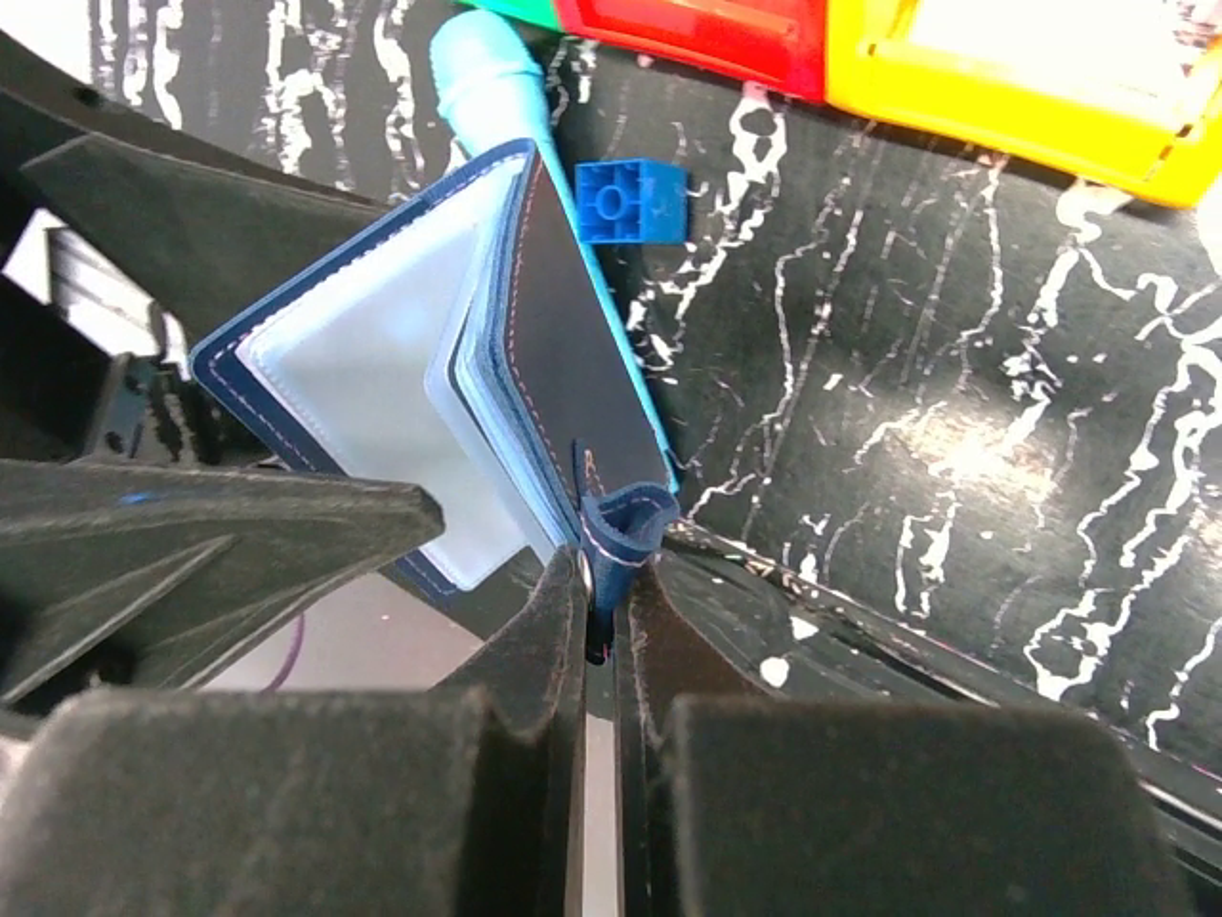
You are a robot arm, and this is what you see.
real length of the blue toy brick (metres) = 0.05
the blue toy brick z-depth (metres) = 0.30
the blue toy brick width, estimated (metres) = 0.03
